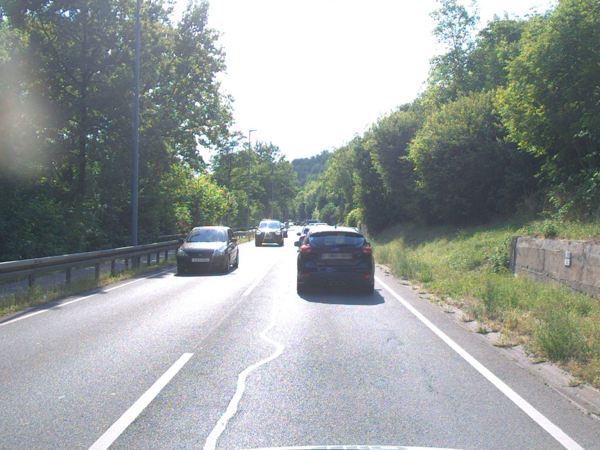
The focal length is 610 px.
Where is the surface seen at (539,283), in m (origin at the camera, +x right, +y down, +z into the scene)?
(4.89, 1.14, 12.13)

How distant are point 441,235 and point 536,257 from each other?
45.4 ft

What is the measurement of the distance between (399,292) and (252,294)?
3386mm

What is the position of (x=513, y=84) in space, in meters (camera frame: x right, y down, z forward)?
(7.18, -4.51, 20.04)

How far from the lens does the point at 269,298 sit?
41.4ft

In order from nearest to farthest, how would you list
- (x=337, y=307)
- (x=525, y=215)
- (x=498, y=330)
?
(x=498, y=330) < (x=337, y=307) < (x=525, y=215)

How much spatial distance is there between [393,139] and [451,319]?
26.1 m

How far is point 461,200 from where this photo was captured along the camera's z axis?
88.8 feet

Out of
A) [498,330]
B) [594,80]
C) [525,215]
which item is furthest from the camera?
[525,215]

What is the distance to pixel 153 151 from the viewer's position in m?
30.6

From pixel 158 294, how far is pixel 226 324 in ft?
15.2

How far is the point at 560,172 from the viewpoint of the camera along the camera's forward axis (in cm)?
2019

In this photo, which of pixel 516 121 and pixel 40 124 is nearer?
pixel 516 121

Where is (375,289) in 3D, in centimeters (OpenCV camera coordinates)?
(168, 138, 1352)

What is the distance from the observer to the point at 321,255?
42.9 feet

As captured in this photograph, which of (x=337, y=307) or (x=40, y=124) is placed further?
(x=40, y=124)

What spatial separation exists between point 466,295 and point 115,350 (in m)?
6.66

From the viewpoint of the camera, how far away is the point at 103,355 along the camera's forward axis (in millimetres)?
7151

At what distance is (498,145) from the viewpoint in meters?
23.8

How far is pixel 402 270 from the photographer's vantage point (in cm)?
1784

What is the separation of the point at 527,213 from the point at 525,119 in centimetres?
422

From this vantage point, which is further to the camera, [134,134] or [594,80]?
[134,134]

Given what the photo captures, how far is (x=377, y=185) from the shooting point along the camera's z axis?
148ft
